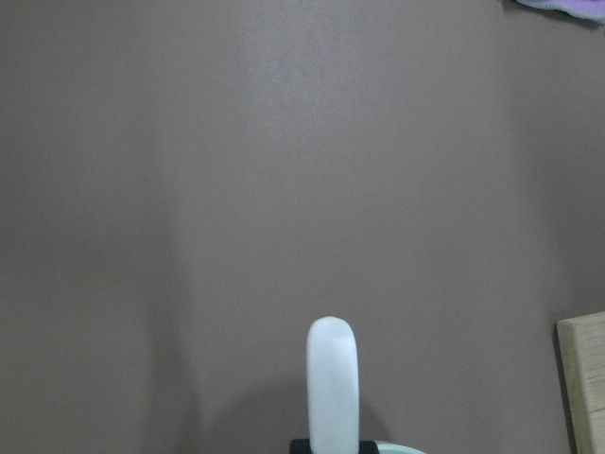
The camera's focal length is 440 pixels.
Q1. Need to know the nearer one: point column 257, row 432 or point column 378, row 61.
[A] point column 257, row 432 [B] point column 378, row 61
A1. [A]

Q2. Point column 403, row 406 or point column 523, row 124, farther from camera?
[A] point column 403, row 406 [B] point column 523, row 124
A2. [B]

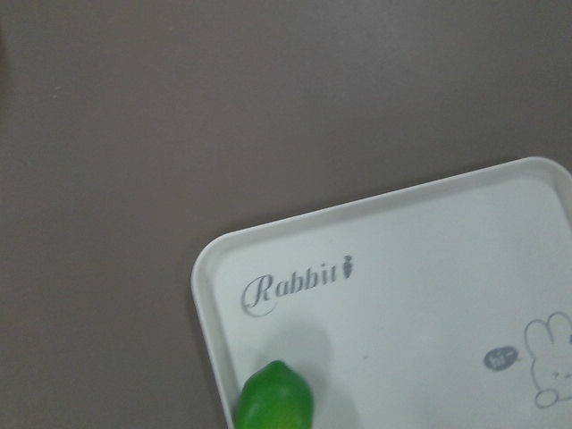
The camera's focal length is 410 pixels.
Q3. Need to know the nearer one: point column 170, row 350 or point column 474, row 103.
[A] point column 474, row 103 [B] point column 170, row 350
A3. [B]

